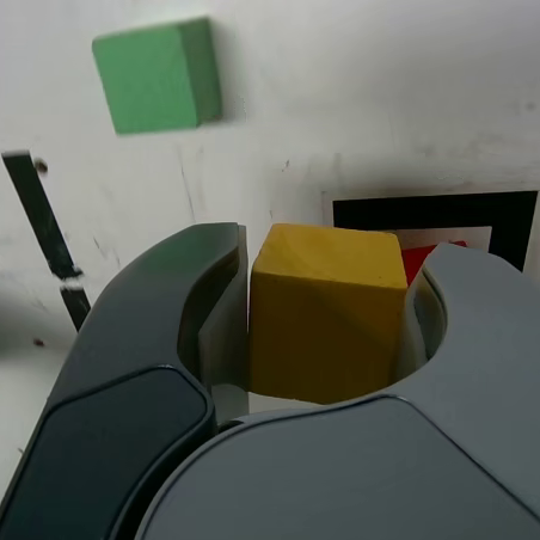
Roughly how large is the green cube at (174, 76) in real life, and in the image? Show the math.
Physical size ≈ 5.2 cm
Opposite edges: (105, 88), (217, 69)
Size in the image = sqrt((217 - 105)^2 + (88 - 69)^2) = 114 px
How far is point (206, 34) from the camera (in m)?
0.206
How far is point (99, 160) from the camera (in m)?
0.261
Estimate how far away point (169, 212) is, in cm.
27.0
